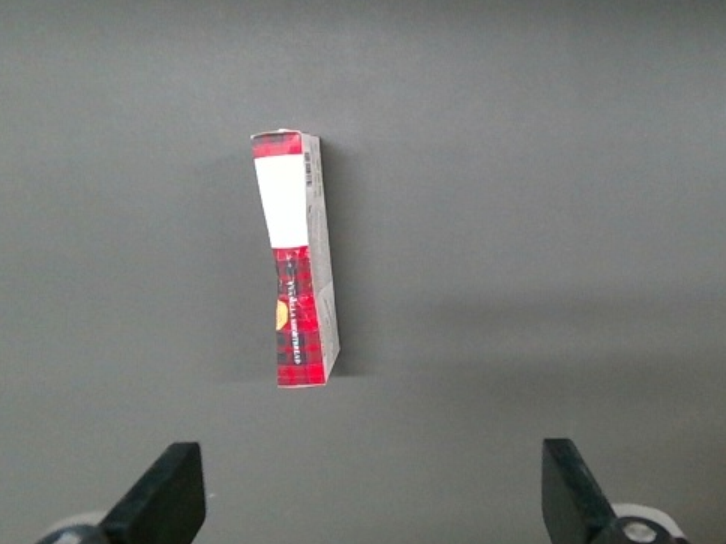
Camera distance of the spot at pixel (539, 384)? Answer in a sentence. Measured from the camera, the spot at pixel (539, 384) is 55.0 cm away.
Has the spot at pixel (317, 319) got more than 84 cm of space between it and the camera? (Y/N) N.
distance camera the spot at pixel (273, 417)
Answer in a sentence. From the lens, the spot at pixel (273, 417) is about 57.6 cm away.
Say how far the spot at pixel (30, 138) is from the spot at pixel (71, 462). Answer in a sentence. Measured point to point, the spot at pixel (30, 138) and the spot at pixel (71, 462) are 31.5 cm apart.
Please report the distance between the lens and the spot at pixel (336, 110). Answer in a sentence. Seen from the camera, the spot at pixel (336, 110) lies at a depth of 51.1 cm.
